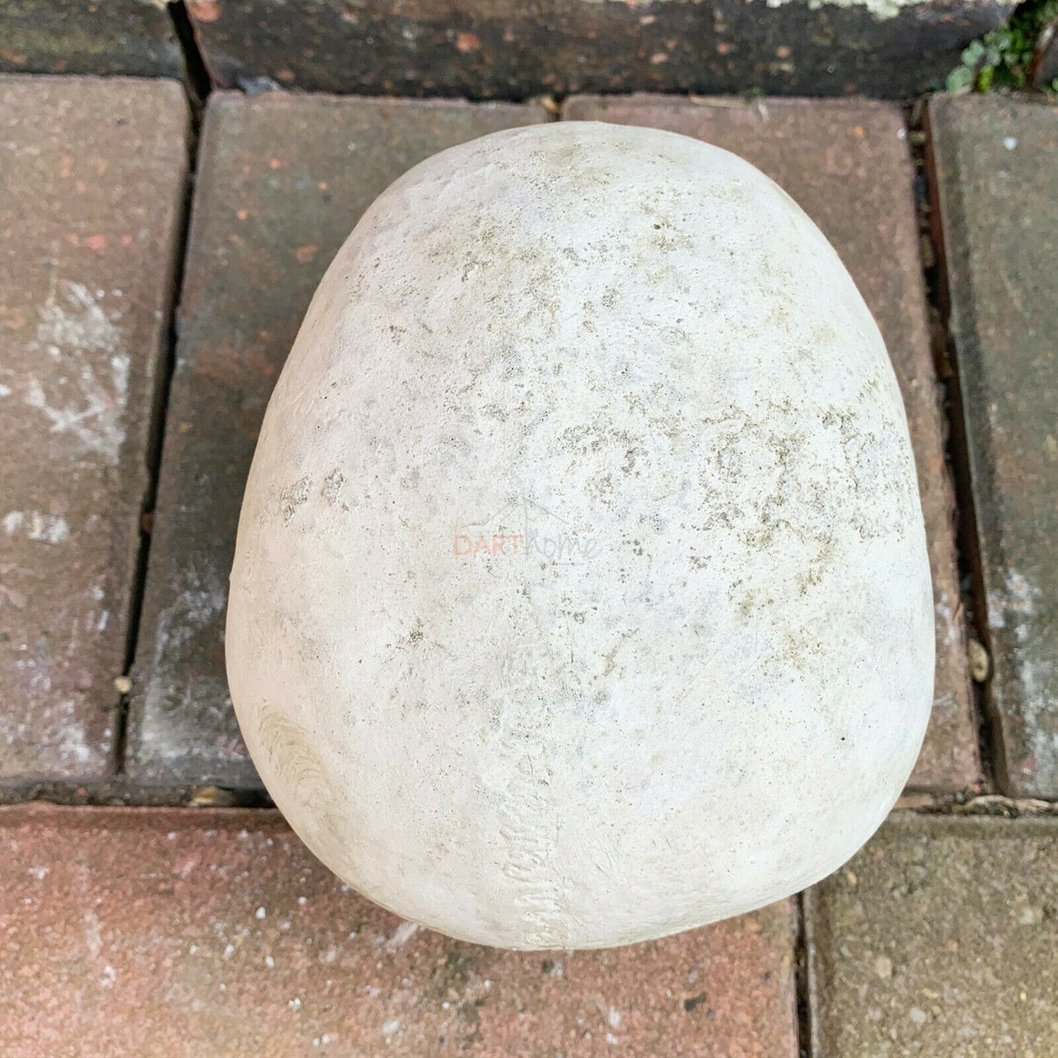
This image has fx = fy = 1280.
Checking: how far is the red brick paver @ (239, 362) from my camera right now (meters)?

The depth of the red brick paver @ (239, 362) is 0.371 metres.

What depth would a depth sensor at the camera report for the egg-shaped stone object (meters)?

The scene depth at the egg-shaped stone object is 0.265 metres.

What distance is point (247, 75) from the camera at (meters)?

The camera sees point (247, 75) at a depth of 0.397 metres.

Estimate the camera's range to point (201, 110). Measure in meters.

The z-distance from the camera to point (201, 110) is 0.402 metres.

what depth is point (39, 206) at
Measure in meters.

From the lens, point (39, 206) is about 0.381 metres away.

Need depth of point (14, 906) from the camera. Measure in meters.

The range from the camera to point (14, 906) is 0.350 metres.

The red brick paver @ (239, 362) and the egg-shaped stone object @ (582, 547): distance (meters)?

A string stretched from the red brick paver @ (239, 362) to the egg-shaped stone object @ (582, 547) would measure 0.152 metres.

